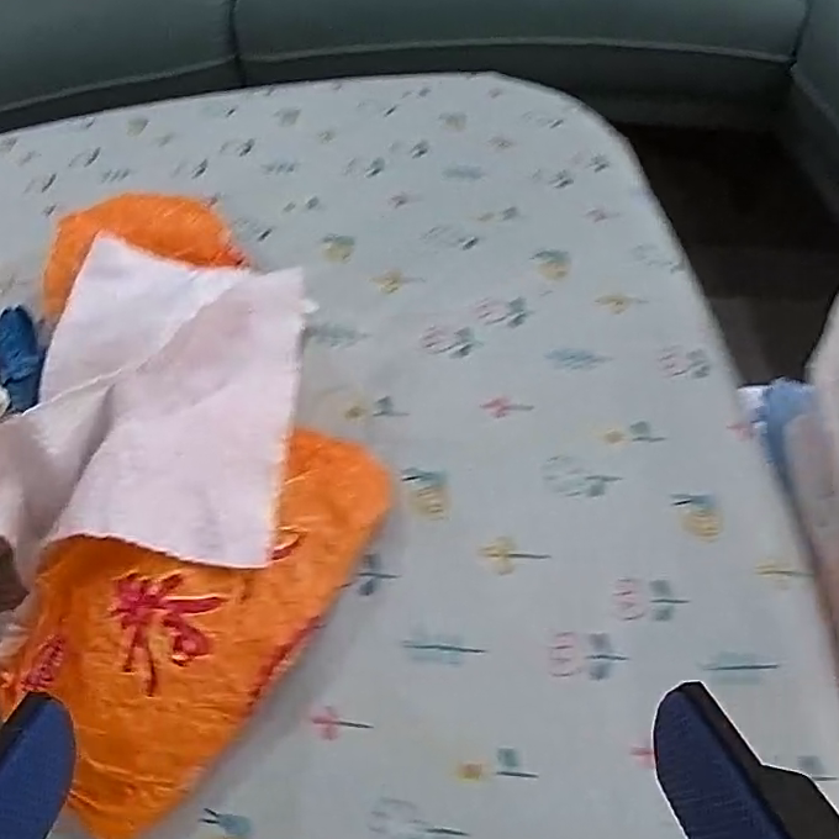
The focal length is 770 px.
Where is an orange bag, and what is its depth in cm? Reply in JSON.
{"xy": [161, 652], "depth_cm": 20.6}
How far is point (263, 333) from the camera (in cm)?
25.5
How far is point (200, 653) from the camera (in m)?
0.209
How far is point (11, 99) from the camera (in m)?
0.741
